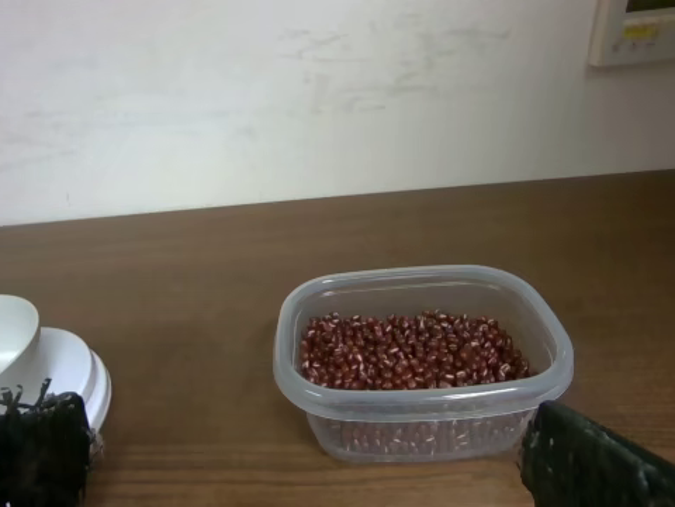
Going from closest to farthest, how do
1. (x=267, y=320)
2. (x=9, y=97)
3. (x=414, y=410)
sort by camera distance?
(x=414, y=410) → (x=267, y=320) → (x=9, y=97)

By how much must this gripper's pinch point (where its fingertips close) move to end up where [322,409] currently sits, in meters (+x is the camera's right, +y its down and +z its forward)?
(-0.002, 0.042, 0.130)

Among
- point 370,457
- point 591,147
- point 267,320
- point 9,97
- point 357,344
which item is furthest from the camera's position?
point 591,147

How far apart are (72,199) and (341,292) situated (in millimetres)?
479

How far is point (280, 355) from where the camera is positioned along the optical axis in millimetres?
252

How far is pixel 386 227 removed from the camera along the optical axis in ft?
1.765

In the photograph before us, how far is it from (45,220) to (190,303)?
1.126 feet

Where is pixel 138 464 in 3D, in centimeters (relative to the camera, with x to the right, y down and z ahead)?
(-12.6, 13.3, 28.2)

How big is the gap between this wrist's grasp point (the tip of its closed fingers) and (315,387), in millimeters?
138

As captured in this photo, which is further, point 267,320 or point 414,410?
point 267,320

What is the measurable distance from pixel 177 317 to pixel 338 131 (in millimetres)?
310

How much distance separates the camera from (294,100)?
0.560 metres

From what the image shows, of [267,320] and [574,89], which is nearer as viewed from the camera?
[267,320]

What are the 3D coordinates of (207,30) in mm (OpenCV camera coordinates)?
(-150, -257, 517)

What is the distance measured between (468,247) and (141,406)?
345 millimetres

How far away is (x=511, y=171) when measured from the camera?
619 millimetres

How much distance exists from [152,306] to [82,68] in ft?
1.041

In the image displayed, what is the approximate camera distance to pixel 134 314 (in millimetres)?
420

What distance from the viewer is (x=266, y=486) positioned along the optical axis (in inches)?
10.43

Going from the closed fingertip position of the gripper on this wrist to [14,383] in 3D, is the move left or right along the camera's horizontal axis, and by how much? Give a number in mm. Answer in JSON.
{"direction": "left", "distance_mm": 178}

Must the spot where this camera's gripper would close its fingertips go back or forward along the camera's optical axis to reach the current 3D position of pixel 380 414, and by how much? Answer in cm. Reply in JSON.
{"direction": "forward", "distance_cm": 12.7}

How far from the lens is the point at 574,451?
81 mm

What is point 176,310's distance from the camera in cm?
42.1

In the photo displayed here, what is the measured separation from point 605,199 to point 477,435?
16.93 inches

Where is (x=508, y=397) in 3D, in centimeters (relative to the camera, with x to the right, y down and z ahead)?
(8.1, 6.9, 22.1)

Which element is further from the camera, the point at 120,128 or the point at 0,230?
the point at 0,230

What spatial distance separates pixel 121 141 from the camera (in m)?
0.573
